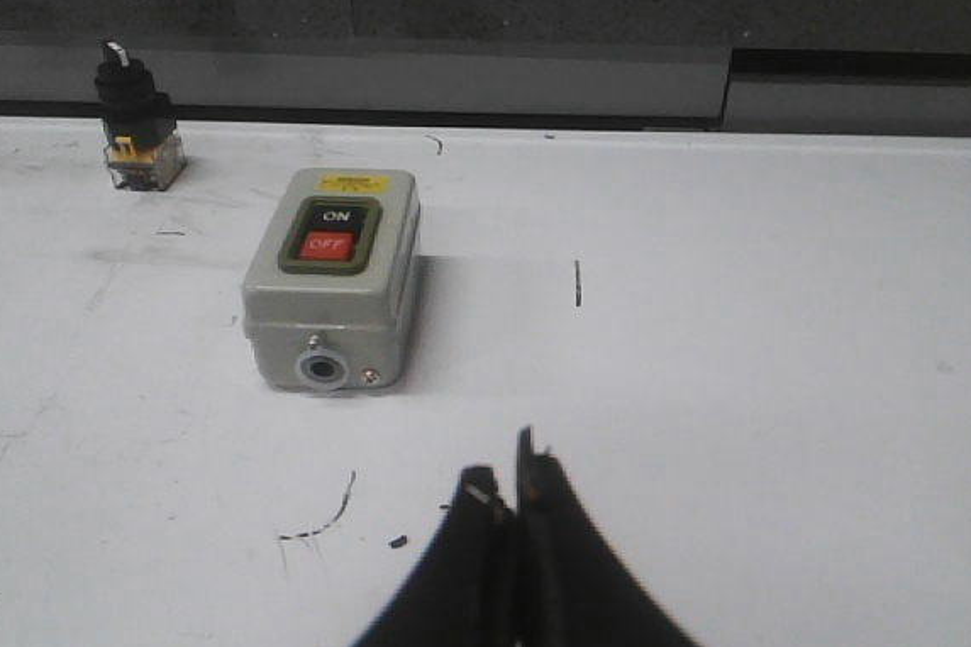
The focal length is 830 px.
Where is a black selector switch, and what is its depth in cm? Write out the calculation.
Position in the image: (134, 121)
Edges: (129, 55), (149, 190)
Apparent size = √((149 - 129)² + (190 - 55)²) = 136 px
True size ≈ 7.1 cm
Depth = focal length · true size / apparent size = 830 · 7.1 / 136 = 43.3 cm
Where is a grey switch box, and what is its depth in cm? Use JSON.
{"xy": [331, 275], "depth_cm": 31.0}
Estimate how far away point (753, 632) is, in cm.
25.0
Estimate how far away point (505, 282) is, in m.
0.395
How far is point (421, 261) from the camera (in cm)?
40.9
